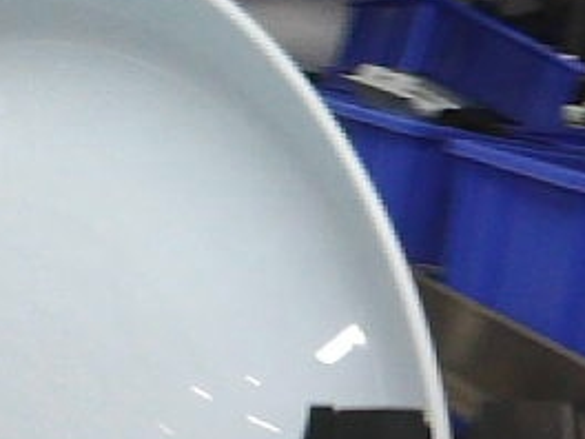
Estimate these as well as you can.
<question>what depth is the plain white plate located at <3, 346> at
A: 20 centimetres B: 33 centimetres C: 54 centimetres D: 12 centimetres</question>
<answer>A</answer>
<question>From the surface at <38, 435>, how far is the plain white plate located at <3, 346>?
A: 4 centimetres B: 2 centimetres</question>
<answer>B</answer>
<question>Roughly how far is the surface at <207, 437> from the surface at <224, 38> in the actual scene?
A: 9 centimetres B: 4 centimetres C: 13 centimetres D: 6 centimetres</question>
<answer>D</answer>
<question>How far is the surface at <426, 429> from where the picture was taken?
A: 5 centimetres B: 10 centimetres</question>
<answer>B</answer>
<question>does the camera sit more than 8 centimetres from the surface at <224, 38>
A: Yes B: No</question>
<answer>A</answer>
